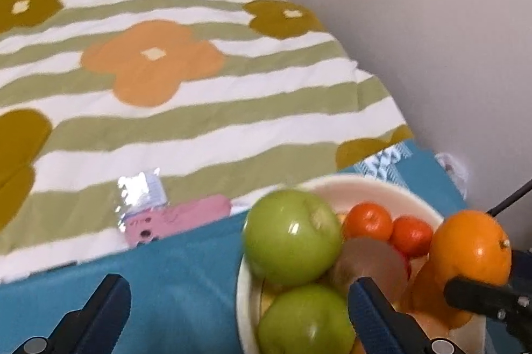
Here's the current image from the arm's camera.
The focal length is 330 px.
Can you confirm whether the green round fruit @ (x=291, y=232) is wider than 10 centimeters? -> No
Which way, left or right, should the green round fruit @ (x=291, y=232) be dragged across the image to reach the orange @ (x=471, y=244)? -> Right
